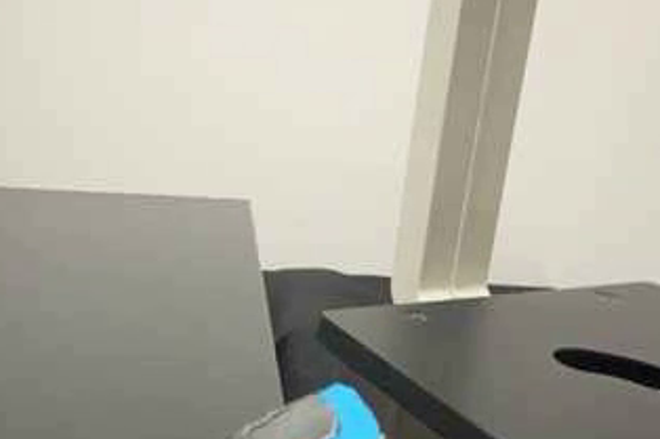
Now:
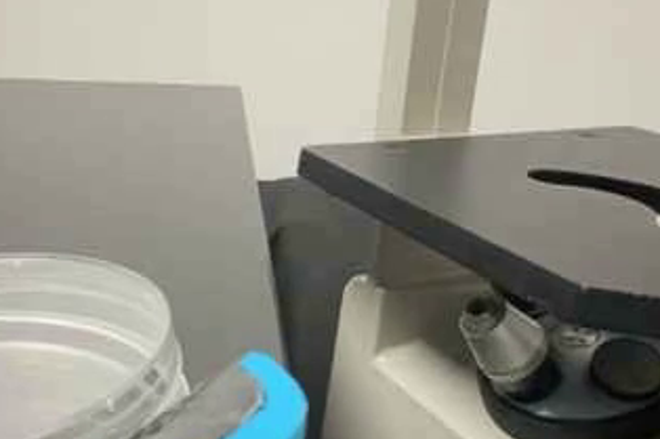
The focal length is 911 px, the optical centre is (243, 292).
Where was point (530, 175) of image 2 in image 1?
[557, 356]
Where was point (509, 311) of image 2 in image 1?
out of view
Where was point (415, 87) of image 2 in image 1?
[434, 242]
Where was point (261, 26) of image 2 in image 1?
[272, 129]
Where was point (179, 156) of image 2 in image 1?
[194, 300]
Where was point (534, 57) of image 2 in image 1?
[543, 167]
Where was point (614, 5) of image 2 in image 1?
[623, 119]
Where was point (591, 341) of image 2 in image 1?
out of view
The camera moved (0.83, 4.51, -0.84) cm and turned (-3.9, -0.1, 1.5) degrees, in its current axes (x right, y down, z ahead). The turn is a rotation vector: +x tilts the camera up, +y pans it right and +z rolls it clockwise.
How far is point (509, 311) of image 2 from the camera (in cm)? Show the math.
Same point in image 1: out of view, so can't triangulate
Estimated depth ≈ 32.7 cm
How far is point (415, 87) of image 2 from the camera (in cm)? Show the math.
Same point in image 1: (434, 242)
Lens distortion: small
With the camera's turn undone = (434, 242) rotated by (3.9, 0.1, -1.5) degrees = (435, 174)
Parallax in y = 174 − 87 = 87 px
Pixels from centre = 174 − 292 = -118 px
Depth = (focal length × move down − pixels from centre × move ahead) ÷ parallax = (911 × 4.51 − (-118) × (-0.84)) ÷ 87 = (4108.61 − 99.12) ÷ 87 = 4009.49 ÷ 87 = 46.1 cm
